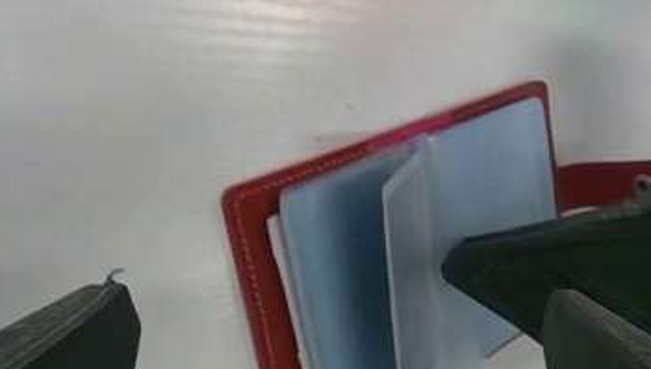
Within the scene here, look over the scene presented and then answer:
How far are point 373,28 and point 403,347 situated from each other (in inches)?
4.28

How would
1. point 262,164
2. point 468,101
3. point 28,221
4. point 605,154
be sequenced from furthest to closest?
point 605,154 > point 468,101 > point 262,164 > point 28,221

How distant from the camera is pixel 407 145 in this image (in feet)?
0.92

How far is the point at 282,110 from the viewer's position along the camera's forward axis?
25.6cm

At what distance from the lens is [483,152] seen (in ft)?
0.99

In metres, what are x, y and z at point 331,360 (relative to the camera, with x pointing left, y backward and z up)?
(-0.002, -0.270, -0.060)

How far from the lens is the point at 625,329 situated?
0.11m

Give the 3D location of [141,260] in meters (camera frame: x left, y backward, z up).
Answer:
(0.052, -0.230, -0.022)

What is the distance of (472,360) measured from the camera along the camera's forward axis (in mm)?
318

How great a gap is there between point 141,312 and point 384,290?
3.51 inches

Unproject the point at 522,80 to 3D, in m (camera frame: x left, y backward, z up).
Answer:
(-0.081, -0.330, 0.043)

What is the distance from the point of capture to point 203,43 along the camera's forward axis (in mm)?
236

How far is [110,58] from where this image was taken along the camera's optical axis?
21.9 centimetres

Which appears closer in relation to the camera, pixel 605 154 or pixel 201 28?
pixel 201 28

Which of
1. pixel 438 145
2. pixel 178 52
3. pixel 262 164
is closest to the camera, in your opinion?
pixel 178 52

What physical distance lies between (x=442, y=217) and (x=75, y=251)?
0.432 feet

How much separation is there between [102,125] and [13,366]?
125 millimetres

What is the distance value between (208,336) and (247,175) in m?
0.05

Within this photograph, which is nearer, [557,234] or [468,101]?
[557,234]

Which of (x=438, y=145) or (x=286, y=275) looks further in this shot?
(x=438, y=145)

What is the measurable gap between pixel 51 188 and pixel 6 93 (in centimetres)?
2.6

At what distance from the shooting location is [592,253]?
0.25 m

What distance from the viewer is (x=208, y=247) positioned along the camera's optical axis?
0.24 metres
